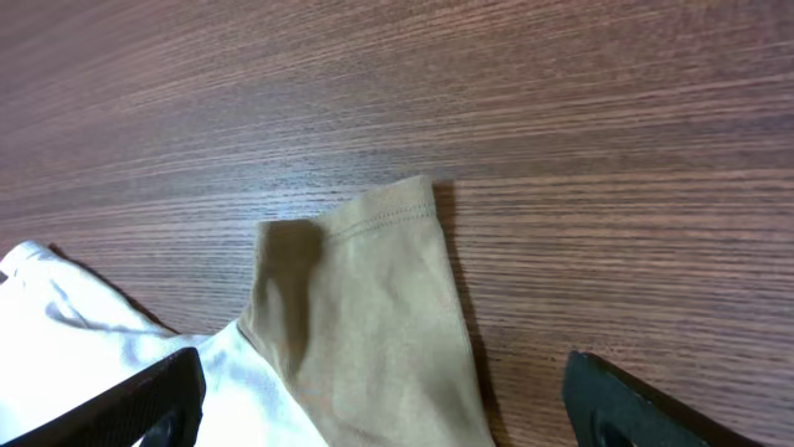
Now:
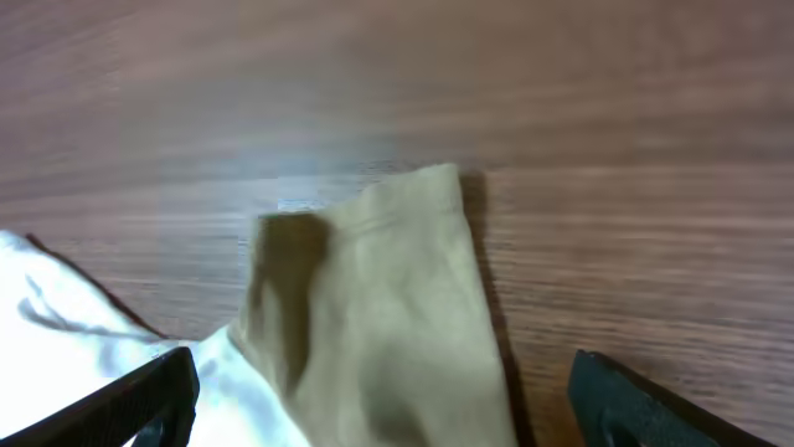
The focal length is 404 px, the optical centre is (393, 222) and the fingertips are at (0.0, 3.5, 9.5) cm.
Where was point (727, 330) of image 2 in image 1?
[652, 308]
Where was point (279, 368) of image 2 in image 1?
[282, 354]
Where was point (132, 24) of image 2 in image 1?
[143, 50]
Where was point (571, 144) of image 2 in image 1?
[525, 156]
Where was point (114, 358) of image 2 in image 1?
[136, 351]
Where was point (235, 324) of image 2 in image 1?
[242, 319]
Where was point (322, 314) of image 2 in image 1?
[319, 307]
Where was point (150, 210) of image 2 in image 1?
[162, 220]
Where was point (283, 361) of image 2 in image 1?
[286, 349]
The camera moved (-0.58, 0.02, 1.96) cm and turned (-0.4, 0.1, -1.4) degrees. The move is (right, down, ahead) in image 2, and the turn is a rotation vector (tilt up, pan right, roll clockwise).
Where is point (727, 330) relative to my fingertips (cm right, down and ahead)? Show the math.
Same point in image 1: (652, 308)
Lens distortion: small
With the camera's turn undone = (652, 308) rotated by (0.4, -0.1, 1.4) degrees = (648, 311)
Shift in x = 648 − 727 = -79 px
Pixels from centre = 648 − 393 = 255 px
Depth = (focal length × move right − pixels from centre × move ahead) ÷ shift = (404 × (-0.58) − 255 × 1.96) ÷ (-79) = (-234.32 − 499.8) ÷ (-79) = -734.12 ÷ (-79) = 9.3 cm
Right of the camera = (x − centre x) × depth ÷ focal length = (727 − 393) × 9.3 ÷ 404 = 7.7 cm
Down from the camera = (y − centre y) × depth ÷ focal length = (330 − 222) × 9.3 ÷ 404 = 2.5 cm
Offset = (right, down, depth) − fingertips = (7.7, 2.5, 9.3) − (0.0, 3.5, 9.5) = (7.7, -1.0, -0.2) cm
If I closed now, would that point be between the fingertips? no
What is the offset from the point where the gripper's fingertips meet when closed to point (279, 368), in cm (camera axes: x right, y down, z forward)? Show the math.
Same point in image 1: (282, 354)
Lens distortion: small
With the camera's turn undone = (282, 354) rotated by (0.4, -0.1, 1.4) degrees = (278, 348)
Shift in y = 348 − 368 = -20 px
Pixels from centre = 348 − 222 = 126 px
Depth = (focal length × move down − pixels from centre × move ahead) ÷ shift = (404 × 0.02 − 126 × 1.96) ÷ (-20) = (8.08 − 246.96) ÷ (-20) = -238.88 ÷ (-20) = 11.9 cm
Right of the camera = (x − centre x) × depth ÷ focal length = (279 − 393) × 11.9 ÷ 404 = -3.4 cm
Down from the camera = (y − centre y) × depth ÷ focal length = (368 − 222) × 11.9 ÷ 404 = 4.3 cm
Offset = (right, down, depth) − fingertips = (-3.4, 4.3, 11.9) − (0.0, 3.5, 9.5) = (-3.4, 0.8, 2.4) cm
If I closed now, would that point be between the fingertips? no
